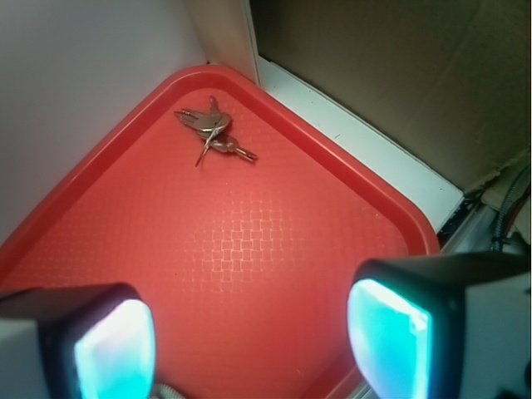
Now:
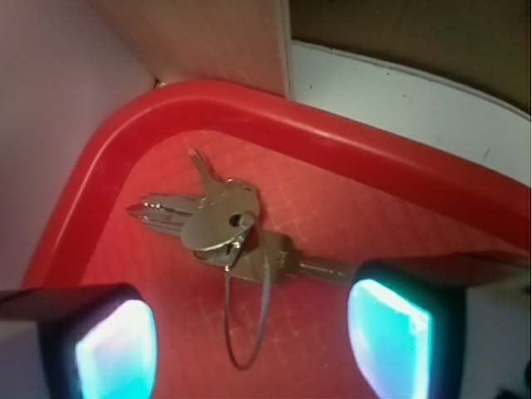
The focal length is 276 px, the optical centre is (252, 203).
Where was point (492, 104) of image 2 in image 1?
[352, 115]
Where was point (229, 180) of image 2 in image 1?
[222, 111]
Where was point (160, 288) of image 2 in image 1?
[176, 147]
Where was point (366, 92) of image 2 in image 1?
[296, 95]
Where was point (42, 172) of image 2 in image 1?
[146, 81]
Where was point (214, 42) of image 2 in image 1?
[232, 53]
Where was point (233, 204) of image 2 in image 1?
[219, 118]
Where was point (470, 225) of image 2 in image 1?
[313, 158]
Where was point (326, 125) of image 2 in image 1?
[265, 98]
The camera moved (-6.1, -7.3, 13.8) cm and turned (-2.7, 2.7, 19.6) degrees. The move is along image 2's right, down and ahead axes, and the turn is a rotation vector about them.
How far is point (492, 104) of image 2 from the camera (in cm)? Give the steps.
Match in image 1: (352, 115)
Lens distortion: too large to triangulate
Depth by eye ≈ 11.2 cm
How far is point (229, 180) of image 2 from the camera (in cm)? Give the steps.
Match in image 1: (222, 111)
Lens distortion: small
With the camera's turn undone = (222, 111) rotated by (2.7, -2.7, -19.6) degrees = (176, 114)
Parallax in y = 114 - 180 = -66 px
Pixels from centre = 114 - 203 = -89 px
Depth = (focal length * move down - pixels from centre * move ahead) / parallax = (276 * (-7.3) - (-89) * 13.8) / (-66) = (-2014.8 - (-1228.2)) / (-66) = -786.6 / (-66) = 11.9 cm
